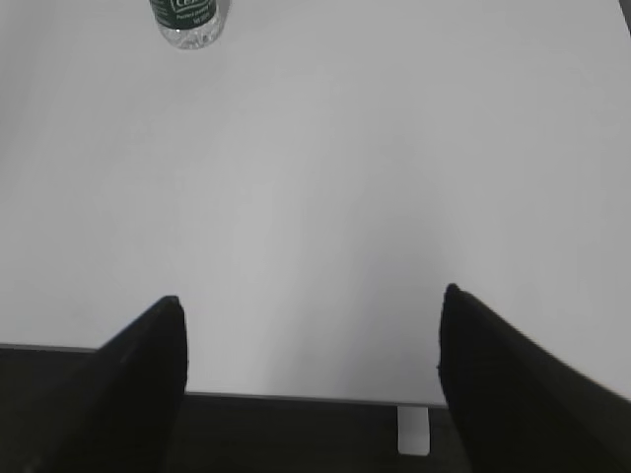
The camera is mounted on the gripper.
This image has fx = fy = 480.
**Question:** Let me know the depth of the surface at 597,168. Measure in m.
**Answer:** approximately 0.41 m

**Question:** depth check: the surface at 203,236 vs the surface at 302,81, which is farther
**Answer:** the surface at 302,81

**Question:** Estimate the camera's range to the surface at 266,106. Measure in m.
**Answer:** approximately 0.44 m

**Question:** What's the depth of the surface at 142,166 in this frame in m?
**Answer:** approximately 0.41 m

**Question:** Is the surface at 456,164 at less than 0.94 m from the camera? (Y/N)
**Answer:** Y

